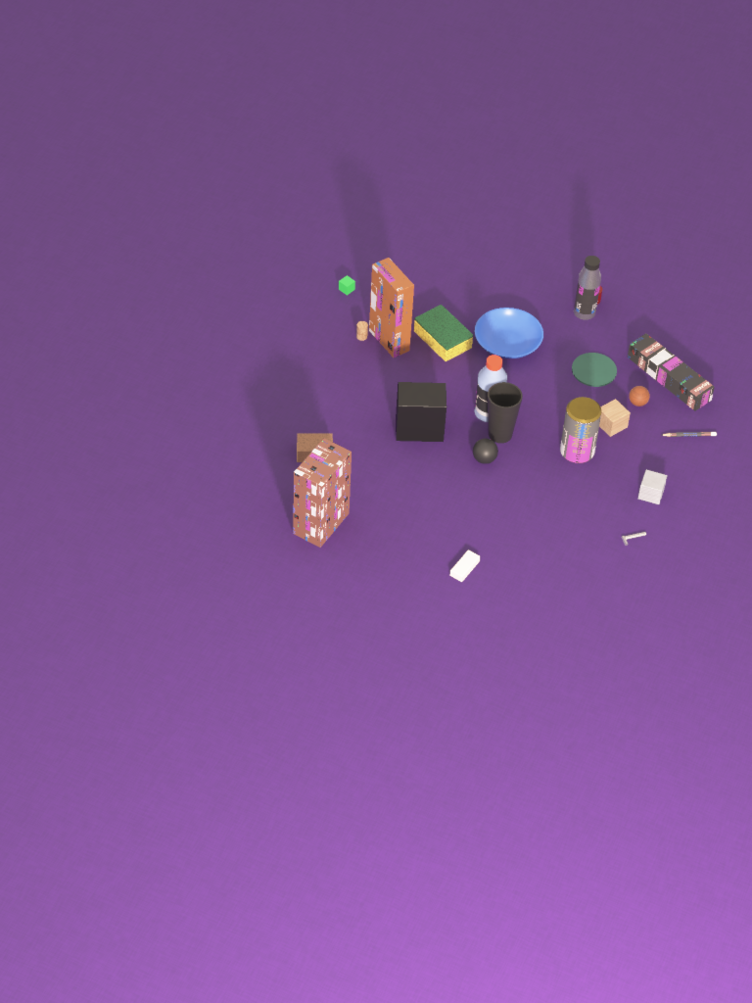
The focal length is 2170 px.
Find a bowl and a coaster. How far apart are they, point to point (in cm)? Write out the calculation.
Bowl: pixel (508, 332), depth ≈ 433.1 cm
Coaster: pixel (593, 369), depth ≈ 427.4 cm
Offset across the image ≈ 18.2 cm
Depth offset = 433.1 - 427.4 = 5.7 cm
Straight-line distance = √(offset across the image² + depth offset²) = √(18.2² + 5.7²) = 19.1 cm
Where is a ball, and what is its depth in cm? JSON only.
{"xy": [638, 396], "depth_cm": 419.1}
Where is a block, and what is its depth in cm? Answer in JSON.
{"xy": [464, 565], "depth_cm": 392.9}
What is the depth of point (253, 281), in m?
4.403
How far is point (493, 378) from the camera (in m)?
4.097
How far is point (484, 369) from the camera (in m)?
4.106
